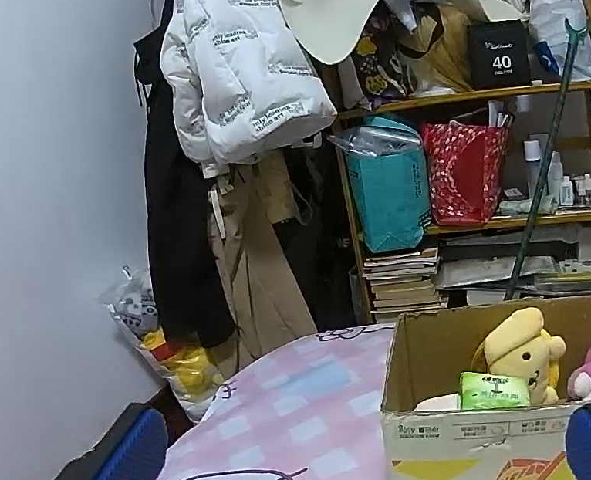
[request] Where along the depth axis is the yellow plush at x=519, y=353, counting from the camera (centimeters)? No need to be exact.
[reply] 34 centimeters
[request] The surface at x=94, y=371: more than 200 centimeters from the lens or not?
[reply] no
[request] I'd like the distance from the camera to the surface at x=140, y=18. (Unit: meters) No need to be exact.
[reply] 1.37 meters
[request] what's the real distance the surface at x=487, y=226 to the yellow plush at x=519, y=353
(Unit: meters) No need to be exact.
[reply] 0.82 meters
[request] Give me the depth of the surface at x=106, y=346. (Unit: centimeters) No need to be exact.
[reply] 120 centimeters
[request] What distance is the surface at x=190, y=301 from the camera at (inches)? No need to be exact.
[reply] 45 inches
